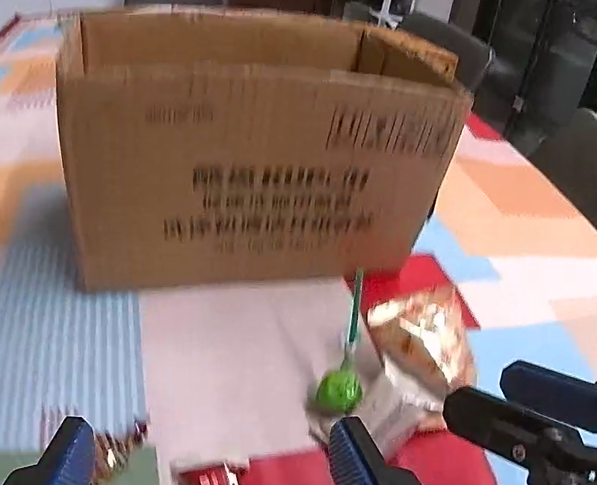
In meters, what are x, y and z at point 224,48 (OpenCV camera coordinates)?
(-0.051, -0.152, 0.333)

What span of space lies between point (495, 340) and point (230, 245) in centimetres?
20.8

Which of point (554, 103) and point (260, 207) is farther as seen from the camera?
point (554, 103)

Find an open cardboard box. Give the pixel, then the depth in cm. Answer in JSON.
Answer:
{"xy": [255, 152], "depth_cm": 23.9}

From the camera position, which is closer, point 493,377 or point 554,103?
point 493,377

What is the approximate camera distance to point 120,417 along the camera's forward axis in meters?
0.214

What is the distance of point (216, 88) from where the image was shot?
0.682ft

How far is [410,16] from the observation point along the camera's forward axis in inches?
40.44

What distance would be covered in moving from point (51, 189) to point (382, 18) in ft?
6.903

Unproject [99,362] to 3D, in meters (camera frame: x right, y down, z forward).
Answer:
(-0.112, 0.067, 0.236)

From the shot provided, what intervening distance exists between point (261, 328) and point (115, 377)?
0.095 metres

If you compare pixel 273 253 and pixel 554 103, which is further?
pixel 554 103

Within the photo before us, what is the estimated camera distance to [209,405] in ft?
0.762

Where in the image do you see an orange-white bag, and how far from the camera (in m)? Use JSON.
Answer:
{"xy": [423, 335], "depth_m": 0.250}

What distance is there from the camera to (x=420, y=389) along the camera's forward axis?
22.8 centimetres

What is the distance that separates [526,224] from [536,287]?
113mm

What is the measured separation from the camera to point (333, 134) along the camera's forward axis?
24.5cm

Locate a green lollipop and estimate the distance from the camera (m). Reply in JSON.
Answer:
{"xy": [341, 387], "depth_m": 0.233}

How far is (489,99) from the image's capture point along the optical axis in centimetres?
187.8

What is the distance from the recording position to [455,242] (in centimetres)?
40.9
